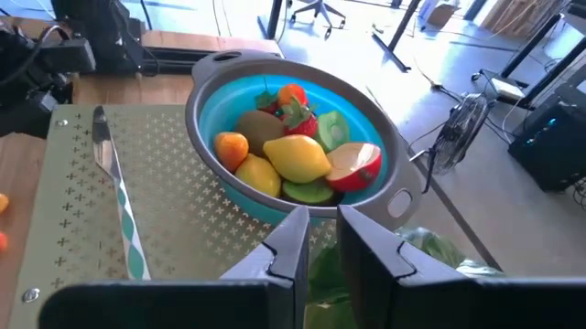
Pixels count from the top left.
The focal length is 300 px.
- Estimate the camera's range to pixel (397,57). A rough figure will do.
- roughly 320 cm
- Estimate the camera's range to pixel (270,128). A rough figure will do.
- roughly 29 cm
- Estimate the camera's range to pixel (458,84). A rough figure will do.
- roughly 321 cm
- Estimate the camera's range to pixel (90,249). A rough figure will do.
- roughly 22 cm
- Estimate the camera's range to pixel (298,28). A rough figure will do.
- roughly 305 cm
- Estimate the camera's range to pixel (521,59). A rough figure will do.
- roughly 322 cm
